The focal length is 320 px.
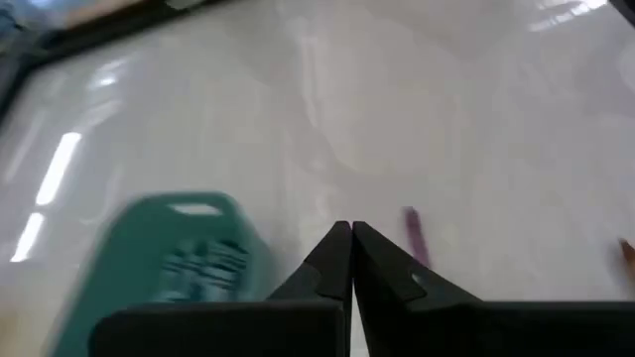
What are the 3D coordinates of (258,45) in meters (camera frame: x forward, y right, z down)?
(0.395, -0.076, -0.168)

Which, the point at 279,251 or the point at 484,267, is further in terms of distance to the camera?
the point at 279,251

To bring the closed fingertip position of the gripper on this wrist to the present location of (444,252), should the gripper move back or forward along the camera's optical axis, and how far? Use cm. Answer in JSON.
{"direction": "forward", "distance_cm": 8.7}

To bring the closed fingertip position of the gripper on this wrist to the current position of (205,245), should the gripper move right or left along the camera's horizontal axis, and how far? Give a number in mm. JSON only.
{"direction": "left", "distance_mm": 96}

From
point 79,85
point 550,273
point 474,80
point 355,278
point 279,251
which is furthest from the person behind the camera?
point 79,85

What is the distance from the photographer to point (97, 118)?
0.416m

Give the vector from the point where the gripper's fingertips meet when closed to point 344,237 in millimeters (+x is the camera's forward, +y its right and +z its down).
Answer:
(-18, -3, -3)

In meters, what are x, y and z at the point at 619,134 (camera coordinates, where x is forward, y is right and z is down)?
(0.203, 0.191, -0.030)

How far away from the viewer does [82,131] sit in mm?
409

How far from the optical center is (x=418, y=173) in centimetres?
23.3

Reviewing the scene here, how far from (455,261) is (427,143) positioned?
93 millimetres

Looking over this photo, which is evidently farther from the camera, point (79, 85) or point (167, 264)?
point (79, 85)

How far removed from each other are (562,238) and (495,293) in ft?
0.165

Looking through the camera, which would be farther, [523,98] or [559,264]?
[523,98]

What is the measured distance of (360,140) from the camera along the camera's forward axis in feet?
0.872

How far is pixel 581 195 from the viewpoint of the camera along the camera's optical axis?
0.190 meters

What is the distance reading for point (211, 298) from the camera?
0.212 m

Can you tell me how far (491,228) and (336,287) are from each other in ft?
0.547

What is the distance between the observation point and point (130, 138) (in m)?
0.369

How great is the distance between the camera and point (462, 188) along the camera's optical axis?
8.49 inches

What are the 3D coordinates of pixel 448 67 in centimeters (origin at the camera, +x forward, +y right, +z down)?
(28.1, 11.3, -10.0)

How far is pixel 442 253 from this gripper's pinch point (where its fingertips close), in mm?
112

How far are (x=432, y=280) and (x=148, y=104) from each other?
0.424m

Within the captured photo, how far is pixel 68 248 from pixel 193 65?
0.252 metres

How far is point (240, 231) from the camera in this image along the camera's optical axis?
0.733 feet

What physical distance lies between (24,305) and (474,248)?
0.370 metres

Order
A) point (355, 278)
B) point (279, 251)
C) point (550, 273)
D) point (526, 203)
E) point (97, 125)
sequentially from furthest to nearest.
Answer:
point (97, 125), point (279, 251), point (526, 203), point (550, 273), point (355, 278)
